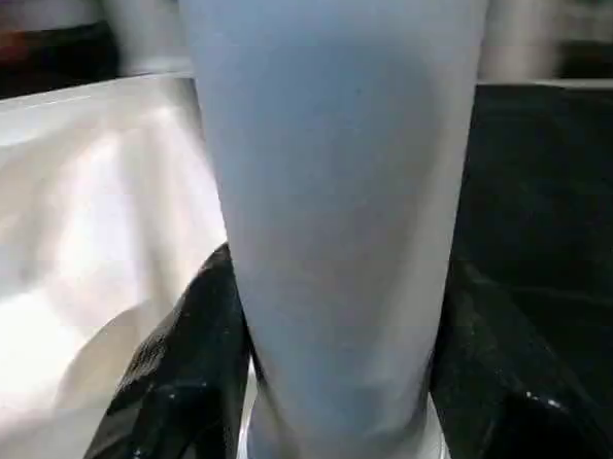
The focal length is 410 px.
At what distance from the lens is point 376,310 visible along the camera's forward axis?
6.3cm

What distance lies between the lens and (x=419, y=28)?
0.147 feet

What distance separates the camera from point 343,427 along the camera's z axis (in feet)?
0.262

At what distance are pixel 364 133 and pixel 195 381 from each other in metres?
0.040

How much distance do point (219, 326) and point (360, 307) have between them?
2.3 centimetres

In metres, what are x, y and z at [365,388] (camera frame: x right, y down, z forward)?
(0.011, 0.029, 0.073)

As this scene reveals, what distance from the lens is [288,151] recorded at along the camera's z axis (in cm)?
5.1

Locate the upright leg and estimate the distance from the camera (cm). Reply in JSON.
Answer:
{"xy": [336, 237], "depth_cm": 5.6}

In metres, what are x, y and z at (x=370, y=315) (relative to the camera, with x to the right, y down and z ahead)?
(0.010, 0.013, 0.063)

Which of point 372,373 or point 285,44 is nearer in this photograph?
point 285,44

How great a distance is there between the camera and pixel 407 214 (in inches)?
2.19

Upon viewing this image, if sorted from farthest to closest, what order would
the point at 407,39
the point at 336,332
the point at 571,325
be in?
the point at 571,325
the point at 336,332
the point at 407,39

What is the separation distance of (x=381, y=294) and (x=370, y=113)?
0.089ft

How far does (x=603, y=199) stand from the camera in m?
0.220

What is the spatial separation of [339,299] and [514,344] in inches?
1.04

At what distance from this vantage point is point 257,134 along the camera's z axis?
52 millimetres

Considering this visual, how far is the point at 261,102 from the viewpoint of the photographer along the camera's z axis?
1.94 inches
